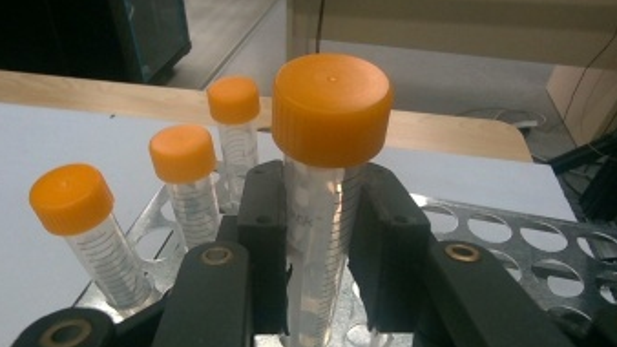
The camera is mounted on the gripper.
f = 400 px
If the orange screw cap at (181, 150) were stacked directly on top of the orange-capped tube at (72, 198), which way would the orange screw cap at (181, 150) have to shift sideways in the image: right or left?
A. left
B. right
A
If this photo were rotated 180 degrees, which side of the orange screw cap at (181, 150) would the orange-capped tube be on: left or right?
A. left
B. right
B
